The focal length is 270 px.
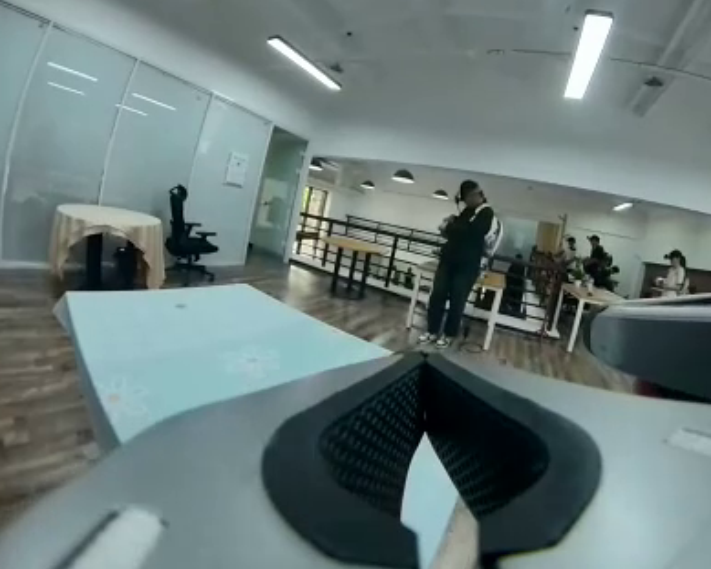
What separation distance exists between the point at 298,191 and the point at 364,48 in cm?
271.3

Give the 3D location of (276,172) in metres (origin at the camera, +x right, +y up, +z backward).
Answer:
(-1.570, 2.055, -5.039)

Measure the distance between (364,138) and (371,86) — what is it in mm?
981

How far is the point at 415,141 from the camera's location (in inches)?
150.99

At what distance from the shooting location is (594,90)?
2149 mm

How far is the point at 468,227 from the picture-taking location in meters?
2.370

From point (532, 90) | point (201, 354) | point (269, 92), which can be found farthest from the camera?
point (269, 92)

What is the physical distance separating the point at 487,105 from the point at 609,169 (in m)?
2.033

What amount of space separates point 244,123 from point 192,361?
13.055ft

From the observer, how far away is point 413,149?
3869mm

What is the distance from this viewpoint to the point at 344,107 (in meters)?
4.430

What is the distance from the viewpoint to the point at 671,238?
361.0 cm

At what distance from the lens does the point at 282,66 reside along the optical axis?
11.349 feet

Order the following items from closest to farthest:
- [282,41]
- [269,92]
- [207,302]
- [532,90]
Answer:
[207,302]
[282,41]
[532,90]
[269,92]

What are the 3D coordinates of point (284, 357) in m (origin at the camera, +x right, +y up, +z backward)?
(-0.219, -0.224, -0.873)

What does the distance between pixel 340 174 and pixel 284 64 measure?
9.648ft

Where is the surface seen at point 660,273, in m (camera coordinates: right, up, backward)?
(6.795, -0.184, -3.938)

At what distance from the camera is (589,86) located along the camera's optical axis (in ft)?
7.036

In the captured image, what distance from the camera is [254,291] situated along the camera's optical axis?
4.488 feet

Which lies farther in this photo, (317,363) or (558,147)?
(558,147)

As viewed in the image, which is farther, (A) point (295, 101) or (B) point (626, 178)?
(A) point (295, 101)

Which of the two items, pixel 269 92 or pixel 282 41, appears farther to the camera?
pixel 269 92

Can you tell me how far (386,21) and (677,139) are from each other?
173.14 inches
